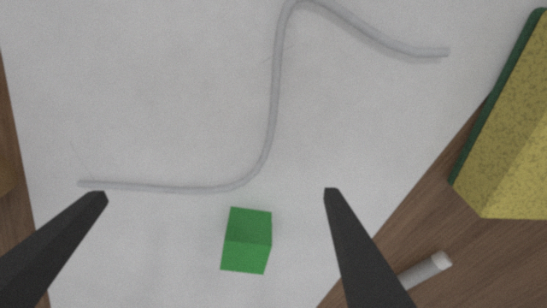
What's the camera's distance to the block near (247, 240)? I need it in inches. 6.9 inches
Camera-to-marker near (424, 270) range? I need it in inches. 9.1 inches
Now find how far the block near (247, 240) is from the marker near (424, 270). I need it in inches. 6.8 inches
